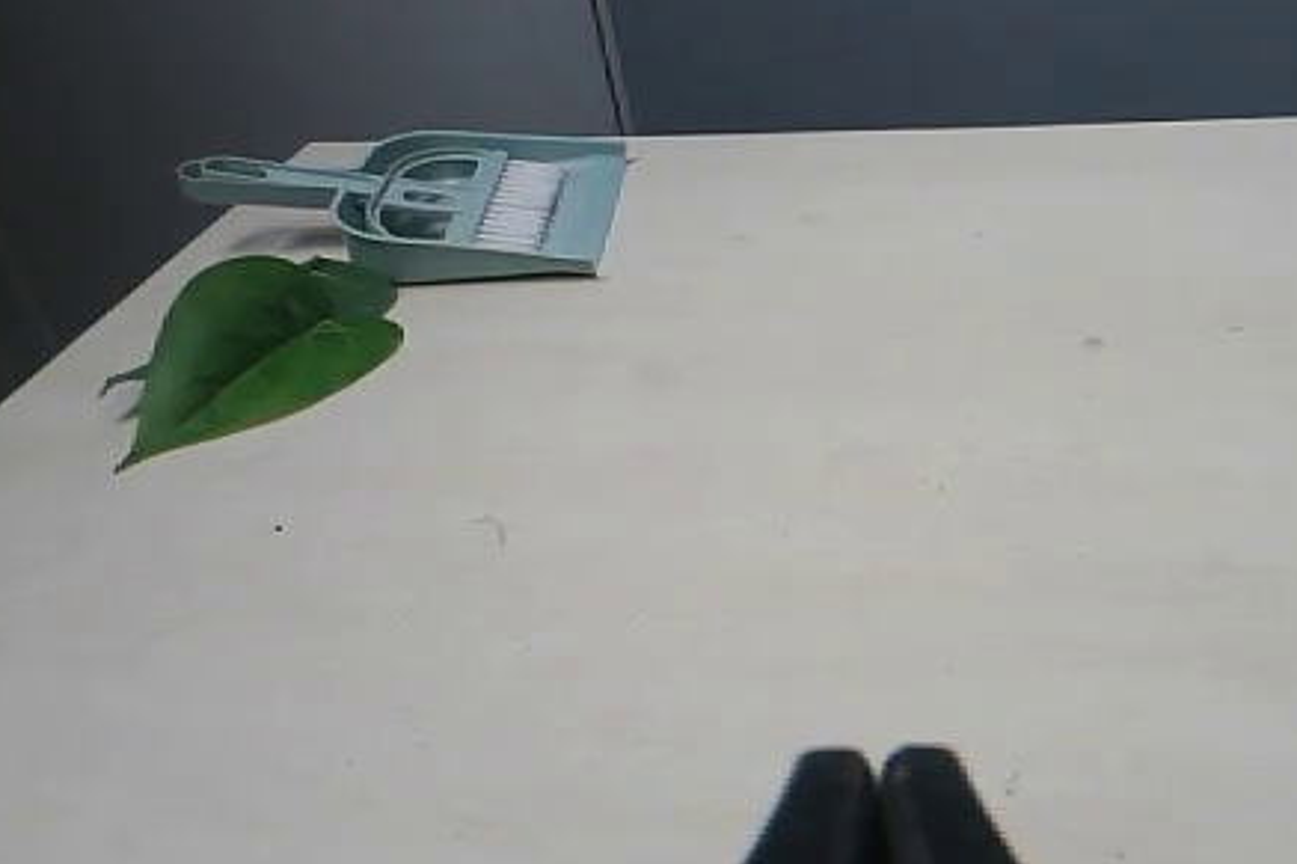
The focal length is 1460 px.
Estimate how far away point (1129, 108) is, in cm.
96.1
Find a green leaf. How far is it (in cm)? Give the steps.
Location: (259, 336)
Edges: (143, 374), (392, 295)
Size in the image = √((392 − 143)² + (374 − 295)²) = 261 px
True size ≈ 9.6 cm
Distance = focal length × true size / size in the image = 1460 × 9.6 / 261 = 53.7 cm
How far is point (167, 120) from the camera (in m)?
1.15
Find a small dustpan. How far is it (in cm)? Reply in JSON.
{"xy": [437, 203], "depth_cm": 62.2}
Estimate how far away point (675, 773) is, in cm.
36.1
